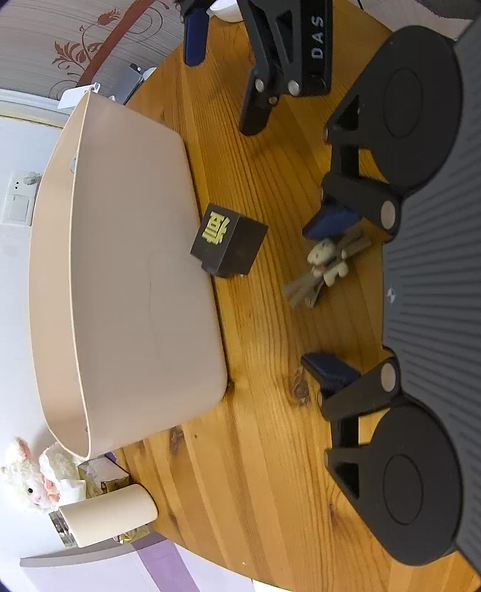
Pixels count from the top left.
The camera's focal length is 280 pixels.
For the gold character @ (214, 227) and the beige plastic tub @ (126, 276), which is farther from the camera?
gold character
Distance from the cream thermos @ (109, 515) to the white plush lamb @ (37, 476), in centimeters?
19.8
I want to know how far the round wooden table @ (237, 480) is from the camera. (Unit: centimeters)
19.7
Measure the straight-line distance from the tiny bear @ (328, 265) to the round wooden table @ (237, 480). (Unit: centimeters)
18.8
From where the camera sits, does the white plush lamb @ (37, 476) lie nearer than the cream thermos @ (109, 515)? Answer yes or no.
No.
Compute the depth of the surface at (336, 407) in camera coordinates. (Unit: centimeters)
8.5
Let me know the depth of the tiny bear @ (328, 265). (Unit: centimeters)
15.1
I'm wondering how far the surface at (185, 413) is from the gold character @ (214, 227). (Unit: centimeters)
12.2
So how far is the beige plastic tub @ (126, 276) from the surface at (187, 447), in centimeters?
18.7
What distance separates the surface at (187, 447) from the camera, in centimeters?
23.9
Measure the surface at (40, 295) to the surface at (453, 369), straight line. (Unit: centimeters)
34.9
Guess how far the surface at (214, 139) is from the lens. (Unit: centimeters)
22.4
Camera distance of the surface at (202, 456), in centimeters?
22.4
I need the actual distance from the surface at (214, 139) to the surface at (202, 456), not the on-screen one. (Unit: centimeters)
29.2
